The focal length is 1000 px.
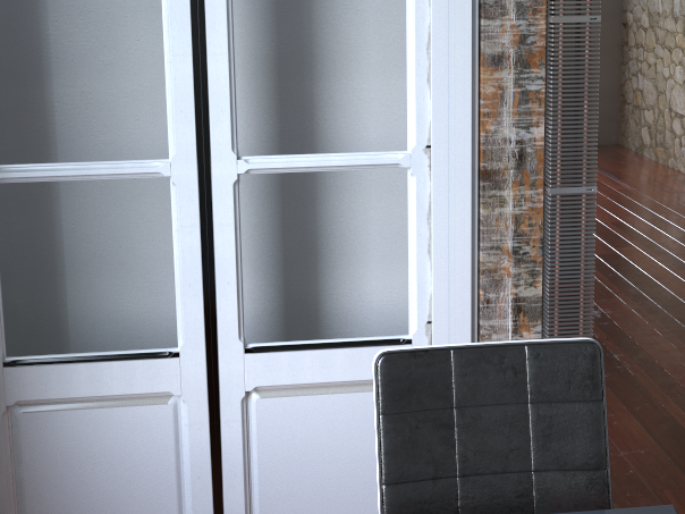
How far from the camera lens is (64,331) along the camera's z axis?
2.73m

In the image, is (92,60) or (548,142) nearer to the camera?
(548,142)

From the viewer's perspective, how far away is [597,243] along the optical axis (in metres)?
5.93

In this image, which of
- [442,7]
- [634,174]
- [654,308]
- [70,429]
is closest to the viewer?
[442,7]

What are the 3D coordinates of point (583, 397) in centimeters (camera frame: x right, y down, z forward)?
(44, 26, 188)

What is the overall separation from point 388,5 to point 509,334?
0.89 m

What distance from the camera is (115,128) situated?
8.50 ft

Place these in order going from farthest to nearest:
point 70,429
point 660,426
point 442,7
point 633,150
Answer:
point 633,150
point 660,426
point 70,429
point 442,7

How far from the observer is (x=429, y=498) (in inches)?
73.6

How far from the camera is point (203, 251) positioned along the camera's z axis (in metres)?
2.34

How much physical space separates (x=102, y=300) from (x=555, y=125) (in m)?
1.27

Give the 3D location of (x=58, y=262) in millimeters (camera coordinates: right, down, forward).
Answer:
(-745, 12, 2673)

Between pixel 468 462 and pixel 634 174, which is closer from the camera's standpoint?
pixel 468 462

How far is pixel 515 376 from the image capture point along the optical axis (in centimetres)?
188

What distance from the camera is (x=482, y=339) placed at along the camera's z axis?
2.45 m

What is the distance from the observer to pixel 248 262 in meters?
2.72

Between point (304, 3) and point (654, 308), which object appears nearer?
point (304, 3)

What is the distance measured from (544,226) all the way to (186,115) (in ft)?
2.89

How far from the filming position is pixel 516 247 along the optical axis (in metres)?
2.40

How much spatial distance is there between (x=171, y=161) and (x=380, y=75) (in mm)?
650

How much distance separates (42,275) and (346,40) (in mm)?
1008

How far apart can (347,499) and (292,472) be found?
0.51 feet

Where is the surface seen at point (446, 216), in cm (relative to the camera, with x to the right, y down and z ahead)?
(24, -10, 235)
